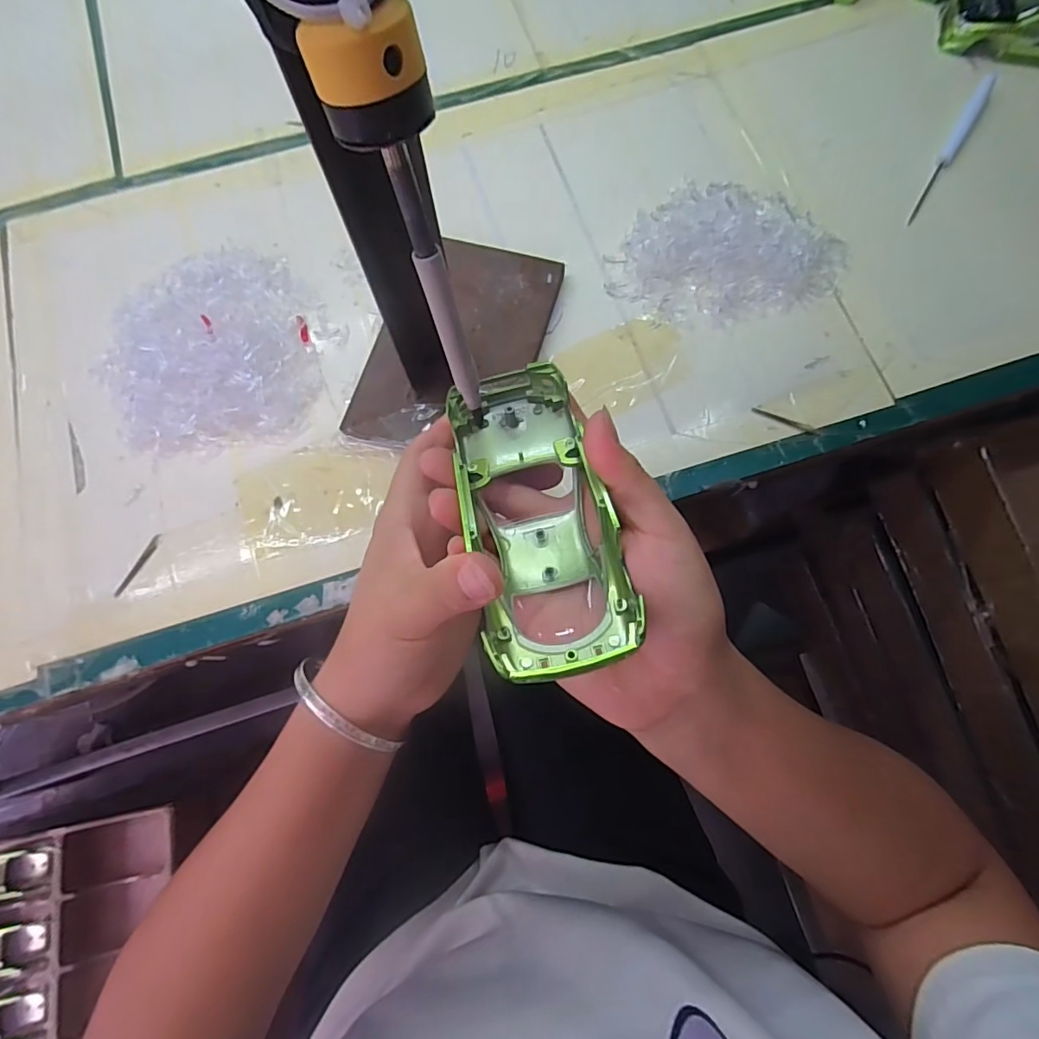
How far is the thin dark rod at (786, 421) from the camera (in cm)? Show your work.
Opposite edges: (752, 410), (819, 434)
Real size parallel to the image plane: about 4.3 cm
Apparent size = sqrt((819 - 752)^2 + (434 - 410)^2) = 71 px
Focal length: about 530 px
Distance = focal length * real size / apparent size = 530 * 4.3 / 71 = 32.1 cm
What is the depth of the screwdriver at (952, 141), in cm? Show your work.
Opposite edges: (994, 75), (906, 226)
Real size parallel to the image plane: about 12.0 cm
Apparent size = sqrt((994 - 906)^2 + (226 - 75)^2) = 175 px
Distance = focal length * real size / apparent size = 530 * 12.0 / 175 = 36.3 cm
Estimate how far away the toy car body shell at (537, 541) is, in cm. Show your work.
Opposite edges: (490, 379), (577, 674)
Real size parallel to the image plane: about 12.3 cm
Apparent size = sqrt((577 - 490)^2 + (674 - 379)^2) = 308 px
Distance = focal length * real size / apparent size = 530 * 12.3 / 308 = 21.2 cm
